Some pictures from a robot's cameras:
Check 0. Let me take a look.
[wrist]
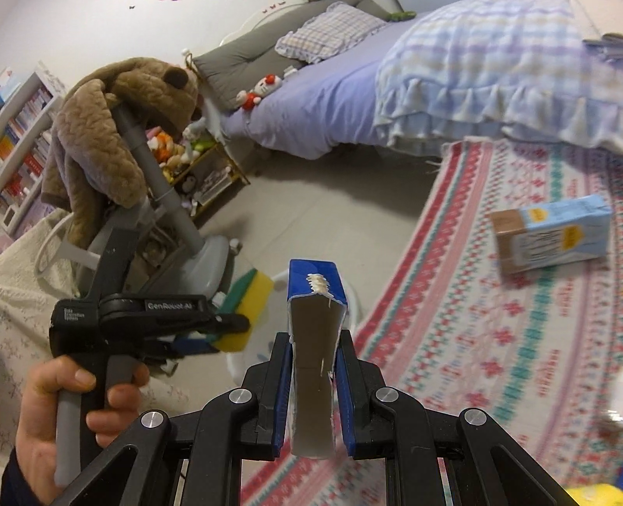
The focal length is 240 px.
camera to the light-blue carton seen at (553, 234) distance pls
about 165 millimetres
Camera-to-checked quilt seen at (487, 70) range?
about 266 millimetres
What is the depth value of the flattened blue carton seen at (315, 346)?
about 98 millimetres
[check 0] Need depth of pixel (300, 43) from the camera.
about 1188 millimetres
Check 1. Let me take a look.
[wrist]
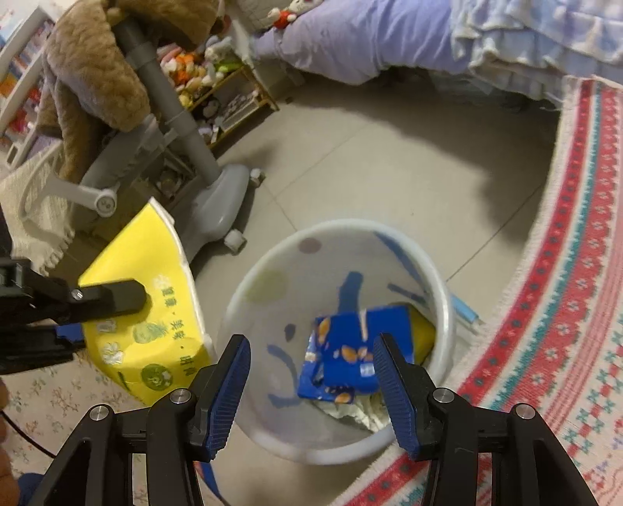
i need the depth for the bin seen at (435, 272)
about 169 millimetres
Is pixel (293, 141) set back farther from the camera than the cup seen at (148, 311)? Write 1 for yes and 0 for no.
1
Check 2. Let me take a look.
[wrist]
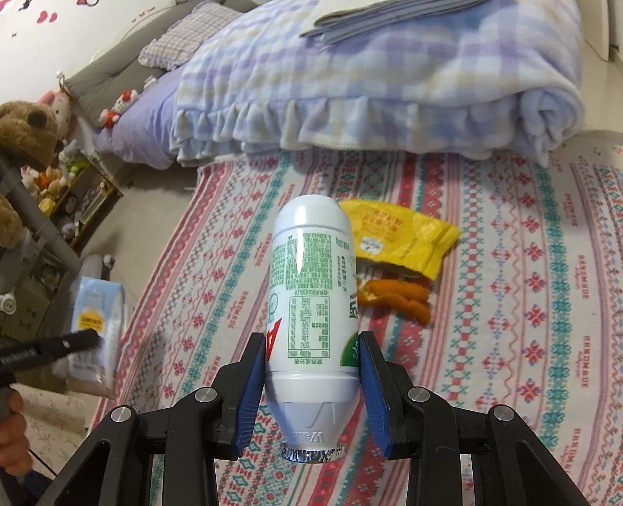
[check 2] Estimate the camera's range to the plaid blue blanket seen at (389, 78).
about 215 millimetres
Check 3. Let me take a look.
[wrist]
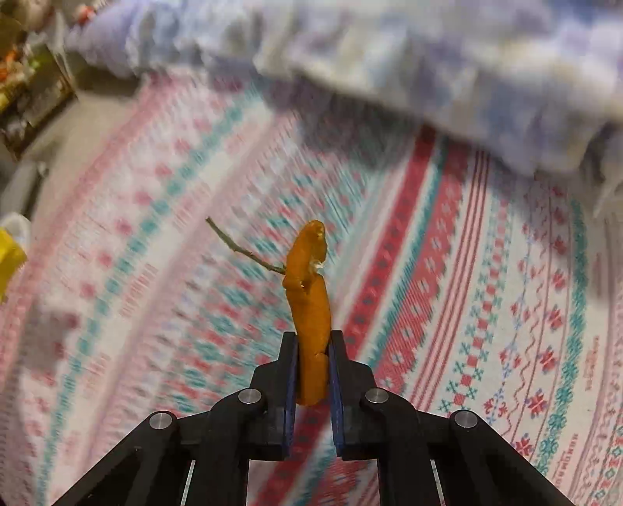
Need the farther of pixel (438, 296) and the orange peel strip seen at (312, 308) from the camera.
pixel (438, 296)
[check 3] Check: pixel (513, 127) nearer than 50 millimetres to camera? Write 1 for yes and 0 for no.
0
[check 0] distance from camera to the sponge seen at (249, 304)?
about 268 millimetres
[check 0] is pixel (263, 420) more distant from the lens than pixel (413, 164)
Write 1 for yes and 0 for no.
0
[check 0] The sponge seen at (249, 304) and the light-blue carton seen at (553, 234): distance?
about 287 millimetres
